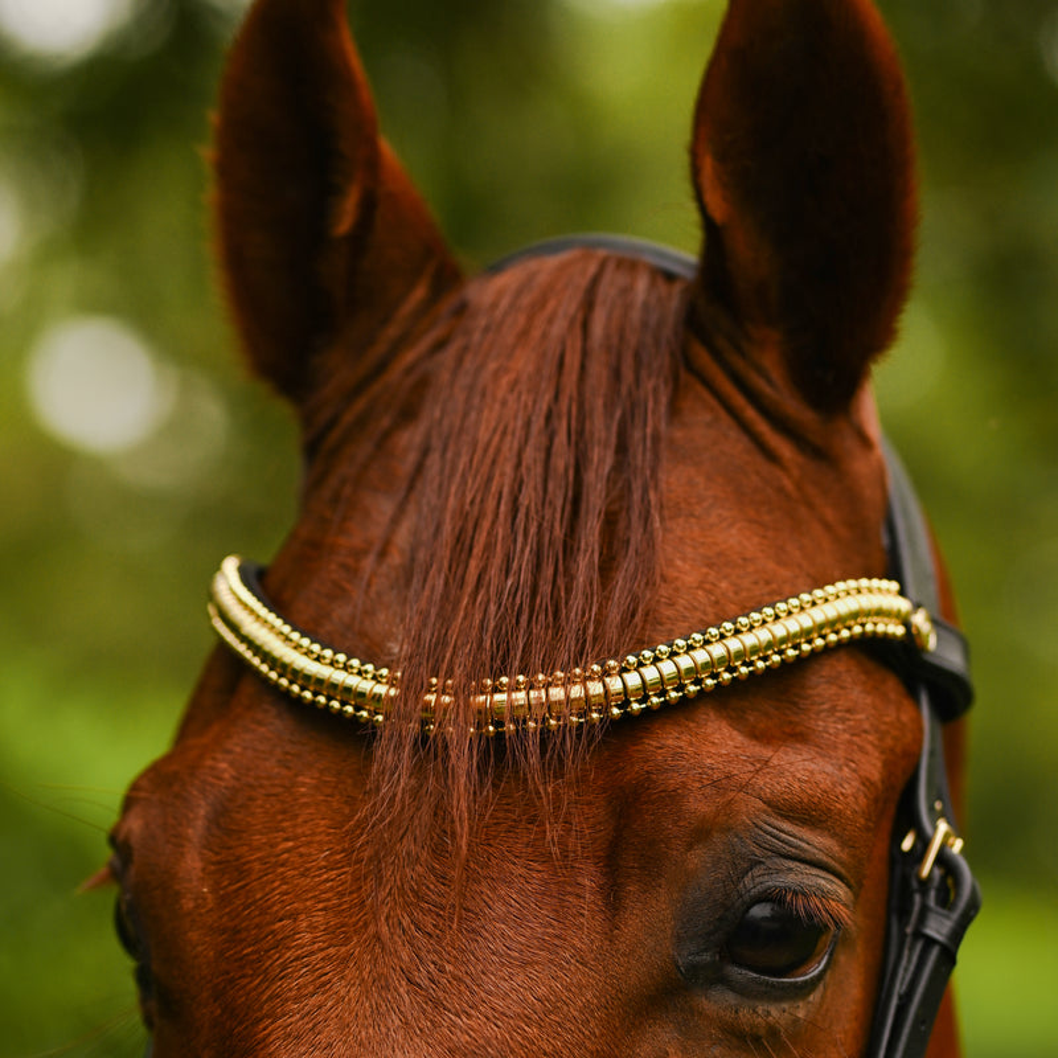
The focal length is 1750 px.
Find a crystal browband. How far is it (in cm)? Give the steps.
Position in the image: (569, 688)
Opposite edges: (251, 667), (929, 640)
Span in pixels = √((929 - 251)² + (667 - 640)²) = 679 px
Real span ≈ 23.3 cm
Distance = focal length · real span / span in pixels = 1750 · 23.3 / 679 = 60.1 cm
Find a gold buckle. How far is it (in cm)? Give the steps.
Position in the image: (934, 845)
Opposite edges: (918, 868), (954, 829)
Span in pixels = √((954 - 918)² + (868 - 829)²) = 53 px
Real span ≈ 2.0 cm
Distance = focal length · real span / span in pixels = 1750 · 2.0 / 53 = 66.0 cm
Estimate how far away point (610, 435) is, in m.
0.634
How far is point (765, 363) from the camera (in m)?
0.667
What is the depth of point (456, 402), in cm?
65.9
